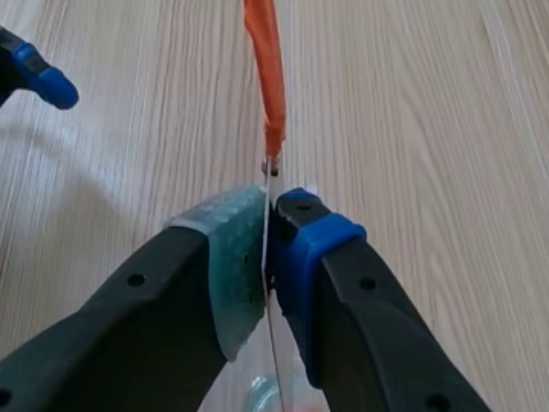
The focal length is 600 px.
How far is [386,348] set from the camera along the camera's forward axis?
0.073 meters

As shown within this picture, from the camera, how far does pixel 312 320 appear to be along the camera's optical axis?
0.337ft

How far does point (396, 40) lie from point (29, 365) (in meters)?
0.366

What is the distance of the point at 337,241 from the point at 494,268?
23.2cm

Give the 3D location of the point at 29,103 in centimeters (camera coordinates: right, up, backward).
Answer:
(-15.7, 6.6, -39.8)

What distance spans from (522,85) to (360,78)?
10.3cm

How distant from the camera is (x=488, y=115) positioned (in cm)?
35.6

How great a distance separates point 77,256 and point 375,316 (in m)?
0.283

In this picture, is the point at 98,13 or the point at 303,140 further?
the point at 98,13

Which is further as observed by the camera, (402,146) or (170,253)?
(402,146)

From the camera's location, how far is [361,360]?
0.076 m

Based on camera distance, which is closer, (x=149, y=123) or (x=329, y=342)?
(x=329, y=342)

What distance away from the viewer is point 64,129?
15.09 inches

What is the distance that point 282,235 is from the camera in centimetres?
11.3

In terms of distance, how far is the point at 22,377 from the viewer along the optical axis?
6.9 cm

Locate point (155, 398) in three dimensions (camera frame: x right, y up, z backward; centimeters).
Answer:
(-1.7, -2.8, -8.8)

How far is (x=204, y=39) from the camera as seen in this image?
413mm
